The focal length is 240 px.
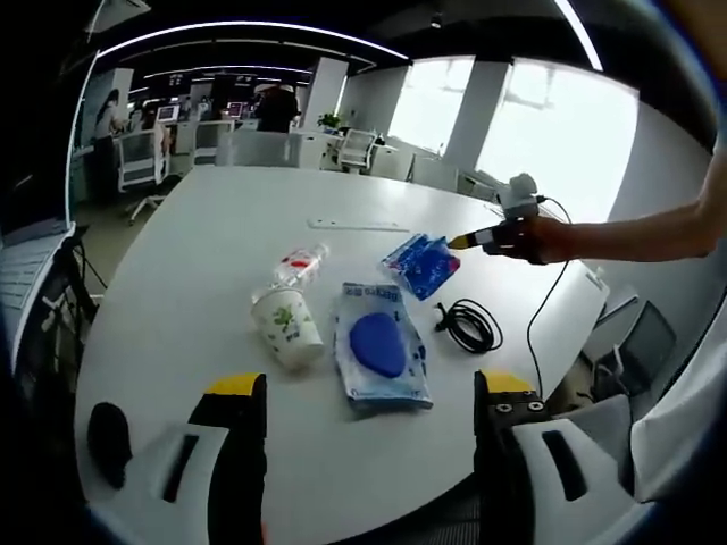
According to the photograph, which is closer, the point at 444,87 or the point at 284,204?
the point at 284,204

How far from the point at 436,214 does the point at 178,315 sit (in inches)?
35.66

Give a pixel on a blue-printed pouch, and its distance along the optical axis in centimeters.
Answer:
[381, 358], 29.6 centimeters

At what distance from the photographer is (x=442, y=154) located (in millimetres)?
3131

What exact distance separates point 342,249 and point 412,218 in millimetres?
370

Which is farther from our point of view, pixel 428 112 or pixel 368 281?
pixel 428 112

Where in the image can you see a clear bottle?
(293,265)

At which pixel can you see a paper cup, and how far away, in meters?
[284,327], 0.244 meters

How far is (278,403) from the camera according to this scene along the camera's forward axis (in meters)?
0.218

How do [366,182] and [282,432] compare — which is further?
[366,182]

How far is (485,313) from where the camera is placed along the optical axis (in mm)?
452

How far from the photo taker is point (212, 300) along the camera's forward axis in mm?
301

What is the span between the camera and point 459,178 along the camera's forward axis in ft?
8.333

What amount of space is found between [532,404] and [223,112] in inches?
113.78

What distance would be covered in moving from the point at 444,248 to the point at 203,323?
15.90 inches

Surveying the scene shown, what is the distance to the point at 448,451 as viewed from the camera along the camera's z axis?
20.9 cm

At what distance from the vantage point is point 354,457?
0.190m

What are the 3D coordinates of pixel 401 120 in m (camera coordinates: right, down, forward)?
(0.588, -2.858, 3.901)

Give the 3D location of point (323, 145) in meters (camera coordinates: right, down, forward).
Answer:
(-0.660, -1.746, 2.979)

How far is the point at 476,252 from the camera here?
709 mm

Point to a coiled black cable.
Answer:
[468, 326]
